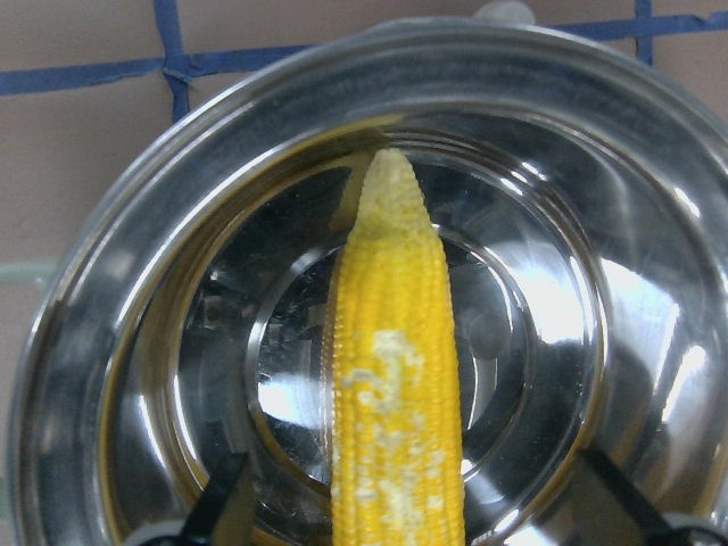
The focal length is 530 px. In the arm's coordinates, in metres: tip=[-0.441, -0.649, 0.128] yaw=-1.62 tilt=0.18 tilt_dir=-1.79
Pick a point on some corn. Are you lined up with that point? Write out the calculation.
Corn: pixel (398, 448)
Going straight down, the gripper lands at: (390, 430)
Gap right in the picture ~ 0.002 m
Gap up in the picture ~ -0.008 m
Picture right, in the arm's axes = (cos(yaw), sin(yaw)) = (cos(-1.62), sin(-1.62)) = (-0.049, -0.999)
Picture up, in the arm's axes = (-sin(yaw), cos(yaw)) = (0.999, -0.049)
Move = gap right * picture right + gap up * picture up = 0.002 * (-0.049, -0.999) + (-0.008) * (0.999, -0.049) = (-0.008, -0.002) m
Goal = tip + move = (-0.441, -0.649) + (-0.008, -0.002) = (-0.449, -0.651) m
Length of the move = sqrt((-0.008)**2 + (-0.002)**2) = 0.008 m
Lined up (within 0.02 m)? 0.008 < 0.02, so yes
